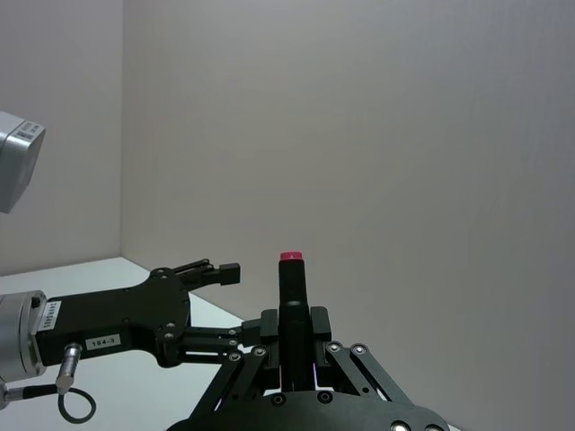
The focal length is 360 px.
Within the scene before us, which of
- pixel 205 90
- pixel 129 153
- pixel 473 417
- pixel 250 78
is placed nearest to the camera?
pixel 473 417

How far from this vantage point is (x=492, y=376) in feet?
1.216

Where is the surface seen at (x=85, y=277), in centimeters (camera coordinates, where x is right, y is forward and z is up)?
(-40.8, 72.0, -12.7)

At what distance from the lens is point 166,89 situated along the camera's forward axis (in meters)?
0.688

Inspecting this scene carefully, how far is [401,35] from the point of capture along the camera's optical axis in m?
0.398

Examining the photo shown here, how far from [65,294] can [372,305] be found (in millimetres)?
555

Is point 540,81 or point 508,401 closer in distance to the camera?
point 540,81

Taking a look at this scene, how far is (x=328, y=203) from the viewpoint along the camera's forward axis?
1.573 ft

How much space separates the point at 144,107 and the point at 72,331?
622mm

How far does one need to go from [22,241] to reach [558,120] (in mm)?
872

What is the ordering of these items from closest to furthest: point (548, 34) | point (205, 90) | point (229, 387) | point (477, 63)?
point (229, 387) < point (548, 34) < point (477, 63) < point (205, 90)

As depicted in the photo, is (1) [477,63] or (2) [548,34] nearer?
(2) [548,34]

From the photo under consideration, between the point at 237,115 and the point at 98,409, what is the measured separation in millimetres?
441

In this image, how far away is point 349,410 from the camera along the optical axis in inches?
4.04

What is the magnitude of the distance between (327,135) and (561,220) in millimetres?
272

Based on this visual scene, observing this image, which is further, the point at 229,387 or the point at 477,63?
the point at 477,63

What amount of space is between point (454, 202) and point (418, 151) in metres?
0.069

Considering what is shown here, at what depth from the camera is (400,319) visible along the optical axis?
1.408ft

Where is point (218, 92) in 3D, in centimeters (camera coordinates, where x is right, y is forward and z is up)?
(-11.2, 59.6, 20.9)

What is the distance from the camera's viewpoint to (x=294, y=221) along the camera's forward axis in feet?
1.704

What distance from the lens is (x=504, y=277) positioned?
355mm

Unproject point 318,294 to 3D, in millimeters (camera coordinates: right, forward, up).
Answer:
(48, 503, -111)

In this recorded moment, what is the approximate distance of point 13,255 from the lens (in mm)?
695
